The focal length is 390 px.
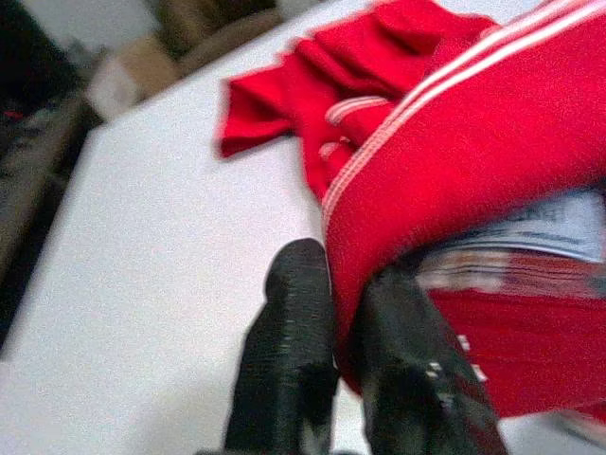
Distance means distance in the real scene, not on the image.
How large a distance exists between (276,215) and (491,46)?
0.719 feet

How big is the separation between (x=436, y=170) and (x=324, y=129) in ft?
0.854

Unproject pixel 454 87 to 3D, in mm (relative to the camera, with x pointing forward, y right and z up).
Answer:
(95, 37, 35)

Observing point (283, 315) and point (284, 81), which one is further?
point (284, 81)

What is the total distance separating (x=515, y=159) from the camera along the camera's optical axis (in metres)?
0.077

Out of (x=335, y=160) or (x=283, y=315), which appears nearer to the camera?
(x=283, y=315)

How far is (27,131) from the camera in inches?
40.83

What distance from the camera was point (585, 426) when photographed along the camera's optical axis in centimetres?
14.9

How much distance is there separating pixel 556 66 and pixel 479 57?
0.020 metres

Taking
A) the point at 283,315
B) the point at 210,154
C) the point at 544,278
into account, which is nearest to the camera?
the point at 283,315

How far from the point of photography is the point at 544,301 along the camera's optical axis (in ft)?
0.308

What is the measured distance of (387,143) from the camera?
9.2 cm

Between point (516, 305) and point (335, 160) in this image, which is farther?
point (335, 160)

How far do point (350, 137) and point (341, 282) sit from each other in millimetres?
237

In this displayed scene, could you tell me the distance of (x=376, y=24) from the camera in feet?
1.171

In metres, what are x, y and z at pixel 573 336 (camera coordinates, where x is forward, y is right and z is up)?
(0.098, 0.068, -0.028)

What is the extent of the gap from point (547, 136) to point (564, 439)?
0.135 metres

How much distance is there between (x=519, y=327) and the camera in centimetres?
9.6

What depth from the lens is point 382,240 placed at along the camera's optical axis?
0.075 metres

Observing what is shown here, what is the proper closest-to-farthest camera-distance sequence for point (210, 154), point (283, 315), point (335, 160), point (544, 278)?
point (283, 315), point (544, 278), point (335, 160), point (210, 154)

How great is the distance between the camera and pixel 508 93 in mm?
86

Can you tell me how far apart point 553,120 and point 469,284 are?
0.128 ft

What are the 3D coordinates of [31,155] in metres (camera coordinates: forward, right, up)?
(0.921, -0.661, 0.173)
